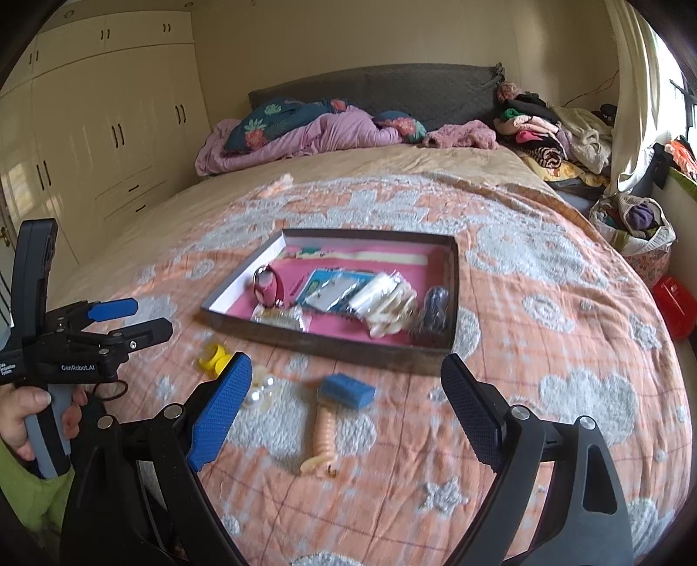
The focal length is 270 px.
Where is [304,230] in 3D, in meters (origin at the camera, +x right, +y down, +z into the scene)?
(-0.074, -0.099, 0.466)

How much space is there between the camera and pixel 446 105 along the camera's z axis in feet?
5.01

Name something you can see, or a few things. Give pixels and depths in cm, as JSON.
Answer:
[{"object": "blue block", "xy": [349, 391], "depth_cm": 21.5}]

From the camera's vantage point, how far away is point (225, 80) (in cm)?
196.2

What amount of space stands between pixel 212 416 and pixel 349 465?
161 millimetres

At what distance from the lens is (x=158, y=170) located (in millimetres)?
1883

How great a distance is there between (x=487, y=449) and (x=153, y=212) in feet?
5.15

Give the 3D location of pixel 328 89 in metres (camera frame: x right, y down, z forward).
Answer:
(-0.143, -1.581, 1.732)

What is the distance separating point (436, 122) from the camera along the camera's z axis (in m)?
1.62

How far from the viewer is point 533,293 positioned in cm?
29.6

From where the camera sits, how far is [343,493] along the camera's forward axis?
0.17 m

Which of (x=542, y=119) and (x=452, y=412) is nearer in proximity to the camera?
(x=452, y=412)

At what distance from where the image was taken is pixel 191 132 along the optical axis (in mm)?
2139

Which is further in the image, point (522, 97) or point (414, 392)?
point (522, 97)

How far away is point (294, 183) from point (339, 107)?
1.12 meters

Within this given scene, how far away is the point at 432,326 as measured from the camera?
256mm

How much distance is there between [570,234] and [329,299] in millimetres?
492
